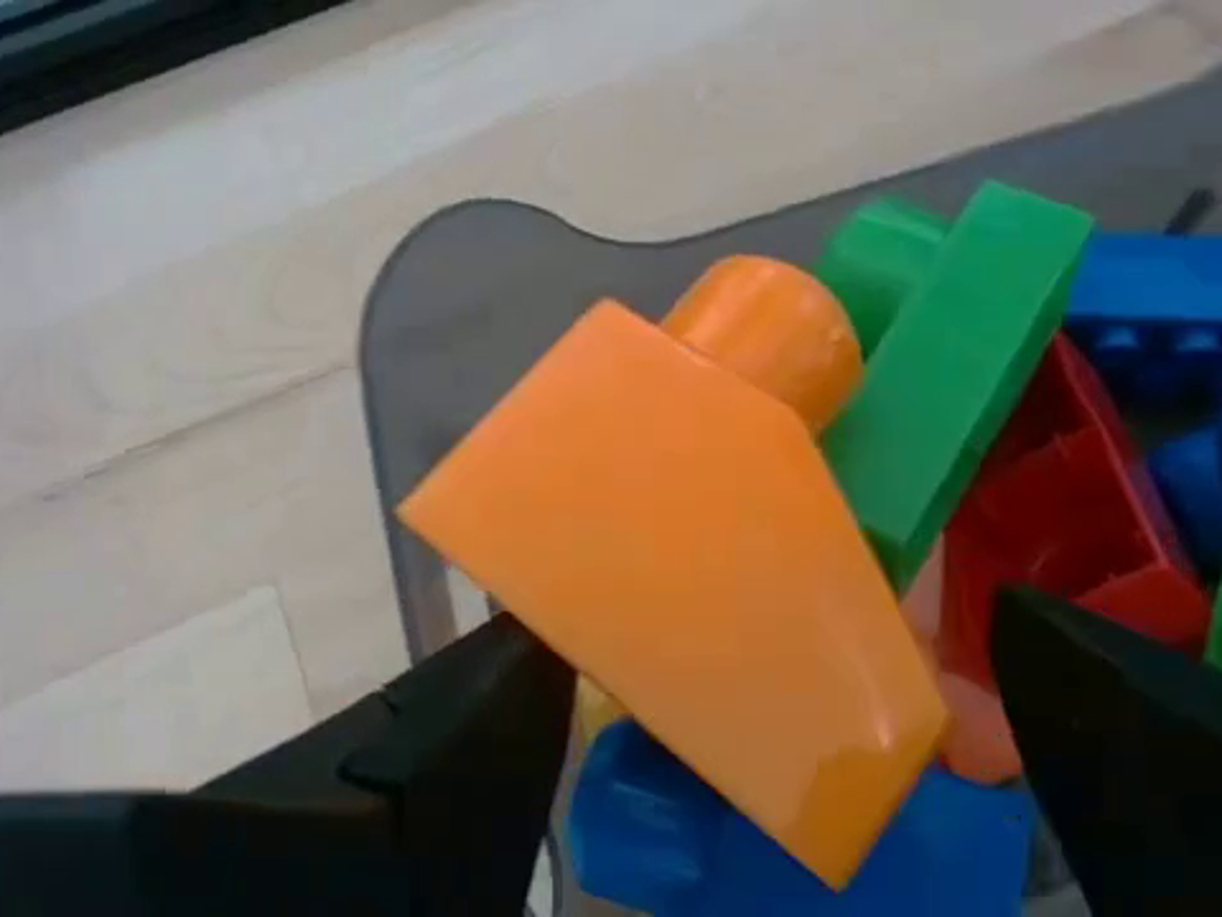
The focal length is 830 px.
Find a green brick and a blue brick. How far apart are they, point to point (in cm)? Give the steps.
Green brick: at (953, 291), depth ≈ 12.9 cm
Blue brick: at (1195, 306), depth ≈ 14.4 cm
Difference in the image plane ≈ 4.7 cm
Depth difference = 14.4 − 12.9 = 1.5 cm
Distance = √(difference in the image plane² + depth difference²) = √(4.7² + 1.5²) = 4.9 cm
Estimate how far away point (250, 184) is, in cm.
22.9
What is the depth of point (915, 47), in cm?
22.9
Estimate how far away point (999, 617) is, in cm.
10.3
